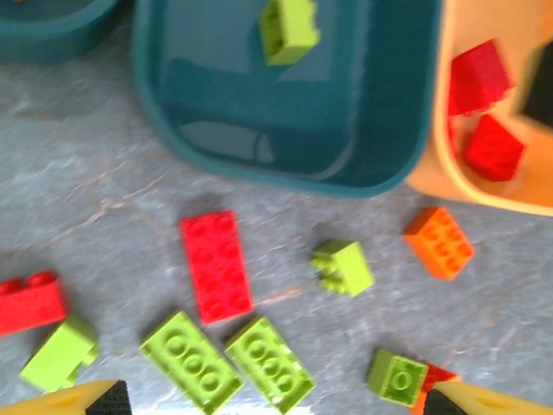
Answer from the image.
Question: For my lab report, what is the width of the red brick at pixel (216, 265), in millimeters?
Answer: 33 millimeters

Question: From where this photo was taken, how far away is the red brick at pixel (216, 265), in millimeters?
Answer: 242 millimeters

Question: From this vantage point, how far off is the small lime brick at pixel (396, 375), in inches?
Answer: 11.4 inches

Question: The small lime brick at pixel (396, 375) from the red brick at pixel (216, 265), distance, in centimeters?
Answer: 15.3 centimeters

